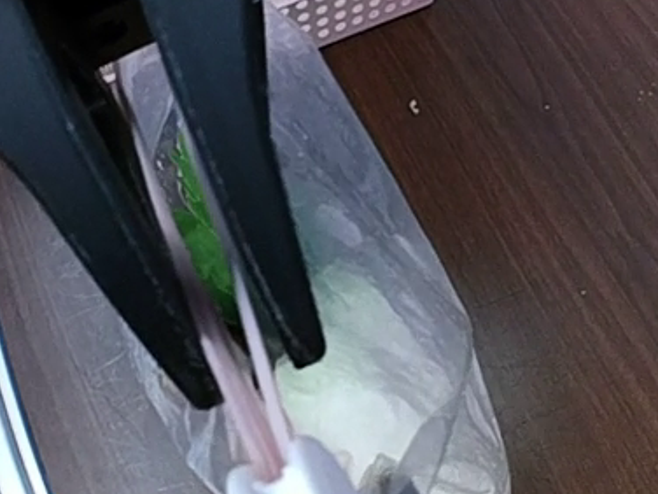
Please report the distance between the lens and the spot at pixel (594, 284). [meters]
about 0.400 meters
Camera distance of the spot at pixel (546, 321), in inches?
about 15.5 inches
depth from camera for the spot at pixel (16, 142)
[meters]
about 0.060 meters
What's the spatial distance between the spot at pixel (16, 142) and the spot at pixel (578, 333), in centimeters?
about 39.9 centimeters
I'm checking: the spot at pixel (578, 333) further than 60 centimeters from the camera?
no
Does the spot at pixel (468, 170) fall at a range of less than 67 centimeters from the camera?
yes
